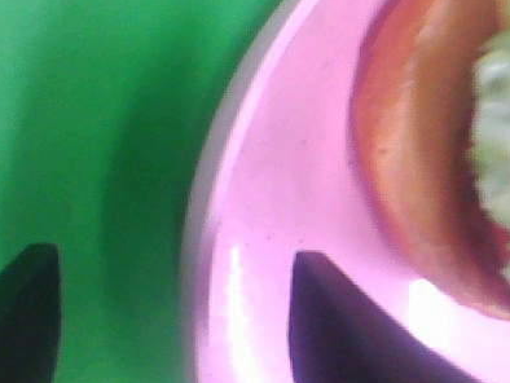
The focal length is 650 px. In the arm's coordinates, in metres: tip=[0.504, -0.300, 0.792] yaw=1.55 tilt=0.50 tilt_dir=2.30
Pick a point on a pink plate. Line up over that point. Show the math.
Pink plate: at (266, 215)
Where the gripper would land: (140, 264)
Error right in the image ≈ 0.028 m
Error up in the image ≈ 0.010 m
Image right, in the arm's axes = (cos(yaw), sin(yaw)) = (cos(1.55), sin(1.55)) = (0.021, 1.000)
Image up, in the arm's axes = (-sin(yaw), cos(yaw)) = (-1.000, 0.021)
Move = error right × image right + error up × image up = 0.028 × (0.021, 1.000) + 0.010 × (-1.000, 0.021) = (-0.009, 0.028) m
Target = tip + move = (0.504, -0.300) + (-0.009, 0.028) = (0.495, -0.272) m
Distance to move = √((-0.009)² + 0.028²) = 0.029 m
Already lined up (within 0.02 m)? 0.029 ≥ 0.02, so no
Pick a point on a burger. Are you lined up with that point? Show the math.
Burger: at (492, 137)
Where the gripper would land: (140, 264)
Error right in the image ≈ 0.063 m
Error up in the image ≈ 0.028 m
Image right, in the arm's axes = (cos(yaw), sin(yaw)) = (cos(1.55), sin(1.55)) = (0.021, 1.000)
Image up, in the arm's axes = (-sin(yaw), cos(yaw)) = (-1.000, 0.021)
Move = error right × image right + error up × image up = 0.063 × (0.021, 1.000) + 0.028 × (-1.000, 0.021) = (-0.027, 0.064) m
Target = tip + move = (0.504, -0.300) + (-0.027, 0.064) = (0.477, -0.236) m
Distance to move = √((-0.027)² + 0.064²) = 0.069 m
Lined up (within 0.02 m)? 0.069 ≥ 0.02, so no
